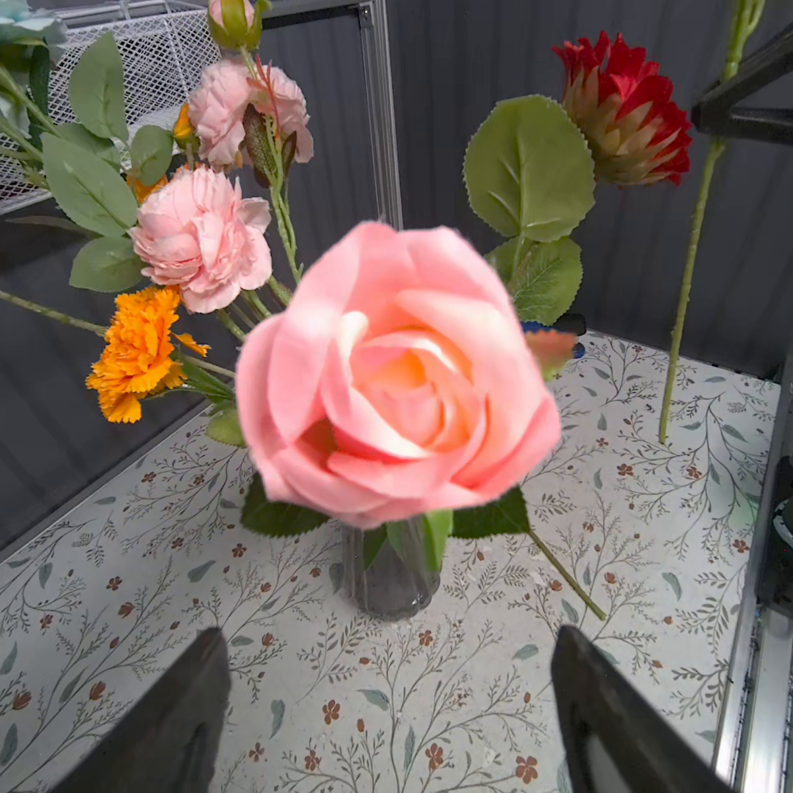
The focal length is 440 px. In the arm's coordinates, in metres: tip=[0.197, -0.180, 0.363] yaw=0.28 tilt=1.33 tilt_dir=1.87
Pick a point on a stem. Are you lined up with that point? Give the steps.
Stem: pixel (543, 549)
Where the gripper would land if it went straight down: below the picture
Gap right in the picture ≈ 0.132 m
Gap up in the picture ≈ 0.220 m
Picture right, in the arm's axes = (cos(yaw), sin(yaw)) = (cos(0.28), sin(0.28)) = (0.961, 0.276)
Picture up, in the arm's axes = (-sin(yaw), cos(yaw)) = (-0.276, 0.961)
Move = gap right * picture right + gap up * picture up = 0.132 * (0.961, 0.276) + 0.220 * (-0.276, 0.961) = (0.066, 0.248) m
Goal = tip + move = (0.197, -0.180) + (0.066, 0.248) = (0.263, 0.068) m
Length of the move = sqrt(0.066^2 + 0.248^2) = 0.257 m
Lined up (within 0.02 m)? 0.257 >= 0.02, so no
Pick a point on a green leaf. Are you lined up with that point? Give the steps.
Green leaf: pixel (526, 166)
Where the gripper would land if it went straight down: below the picture
Gap right in the picture ≈ 0.080 m
Gap up in the picture ≈ 0.221 m
Picture right, in the arm's axes = (cos(yaw), sin(yaw)) = (cos(0.28), sin(0.28)) = (0.961, 0.276)
Picture up, in the arm's axes = (-sin(yaw), cos(yaw)) = (-0.276, 0.961)
Move = gap right * picture right + gap up * picture up = 0.080 * (0.961, 0.276) + 0.221 * (-0.276, 0.961) = (0.016, 0.234) m
Goal = tip + move = (0.197, -0.180) + (0.016, 0.234) = (0.213, 0.054) m
Length of the move = sqrt(0.016^2 + 0.234^2) = 0.235 m
Lined up (within 0.02 m)? 0.235 >= 0.02, so no
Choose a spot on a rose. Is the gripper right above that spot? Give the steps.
Rose: pixel (199, 243)
Where the gripper would land if it went straight down: below the picture
Gap right in the picture ≈ -0.093 m
Gap up in the picture ≈ 0.181 m
Picture right, in the arm's axes = (cos(yaw), sin(yaw)) = (cos(0.28), sin(0.28)) = (0.961, 0.276)
Picture up, in the arm's axes = (-sin(yaw), cos(yaw)) = (-0.276, 0.961)
Move = gap right * picture right + gap up * picture up = -0.093 * (0.961, 0.276) + 0.181 * (-0.276, 0.961) = (-0.139, 0.148) m
Goal = tip + move = (0.197, -0.180) + (-0.139, 0.148) = (0.058, -0.032) m
Length of the move = sqrt((-0.139)^2 + 0.148^2) = 0.203 m
Lined up (within 0.02 m)? 0.203 >= 0.02, so no
